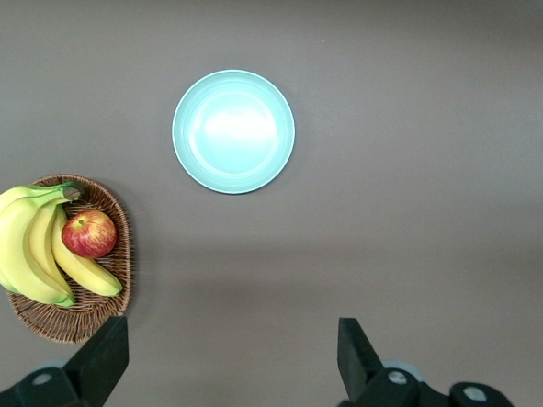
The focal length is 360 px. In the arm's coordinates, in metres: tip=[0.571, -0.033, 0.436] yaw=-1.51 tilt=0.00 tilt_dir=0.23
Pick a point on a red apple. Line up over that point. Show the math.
Red apple: at (89, 233)
Spot straight below the gripper: (250, 205)
Offset right in the picture ≈ -0.242 m
Offset up in the picture ≈ -0.028 m
Picture right, in the arm's axes = (cos(yaw), sin(yaw)) = (cos(-1.51), sin(-1.51)) = (0.061, -0.998)
Picture up, in the arm's axes = (-sin(yaw), cos(yaw)) = (0.998, 0.061)
Move = offset right * picture right + offset up * picture up = -0.242 * (0.061, -0.998) + (-0.028) * (0.998, 0.061) = (-0.043, 0.240) m
Target = tip + move = (0.571, -0.033) + (-0.043, 0.240) = (0.528, 0.207) m
Length of the move = sqrt((-0.043)^2 + 0.240^2) = 0.244 m
Lined up to begin with (within 0.02 m)? 0.244 >= 0.02, so no
